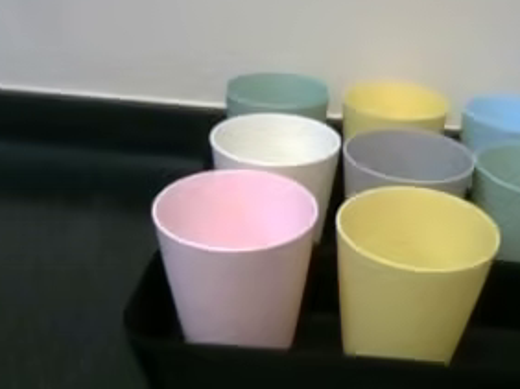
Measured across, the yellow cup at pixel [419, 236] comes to 0.07 m.
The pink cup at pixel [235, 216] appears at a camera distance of 0.32 m.
